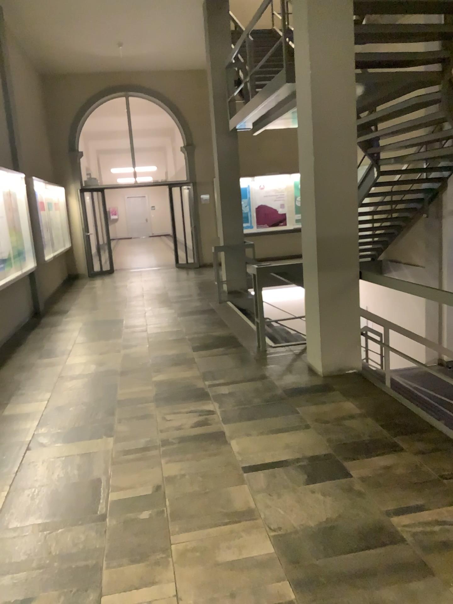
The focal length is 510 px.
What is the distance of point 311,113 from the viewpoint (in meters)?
4.02

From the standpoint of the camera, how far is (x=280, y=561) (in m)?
2.16

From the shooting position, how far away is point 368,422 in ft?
11.2

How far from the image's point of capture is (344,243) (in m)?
4.21

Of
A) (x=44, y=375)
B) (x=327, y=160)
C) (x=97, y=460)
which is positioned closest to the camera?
(x=97, y=460)

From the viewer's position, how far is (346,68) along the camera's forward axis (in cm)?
399

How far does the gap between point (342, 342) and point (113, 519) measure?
2.51 metres

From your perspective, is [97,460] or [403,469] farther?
[97,460]

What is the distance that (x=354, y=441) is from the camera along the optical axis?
317cm

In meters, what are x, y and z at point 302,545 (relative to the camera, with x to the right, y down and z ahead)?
(0.34, 1.11, 2.25)

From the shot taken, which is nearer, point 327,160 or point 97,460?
point 97,460

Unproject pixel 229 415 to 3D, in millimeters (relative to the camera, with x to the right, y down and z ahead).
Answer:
(25, 873, 3695)

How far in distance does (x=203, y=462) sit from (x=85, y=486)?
0.68m

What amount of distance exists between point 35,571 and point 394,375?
9.01 ft

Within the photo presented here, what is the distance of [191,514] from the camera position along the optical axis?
8.32 ft

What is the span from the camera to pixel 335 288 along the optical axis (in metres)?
4.32

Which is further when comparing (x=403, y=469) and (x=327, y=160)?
(x=327, y=160)

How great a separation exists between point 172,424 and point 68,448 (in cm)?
71

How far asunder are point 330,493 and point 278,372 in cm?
186

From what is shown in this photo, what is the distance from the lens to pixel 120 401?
161 inches

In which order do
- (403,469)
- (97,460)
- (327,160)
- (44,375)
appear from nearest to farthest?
(403,469) → (97,460) → (327,160) → (44,375)

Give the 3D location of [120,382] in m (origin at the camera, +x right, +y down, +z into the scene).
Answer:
(-0.94, 0.78, 4.54)

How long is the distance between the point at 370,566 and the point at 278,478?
0.77 metres
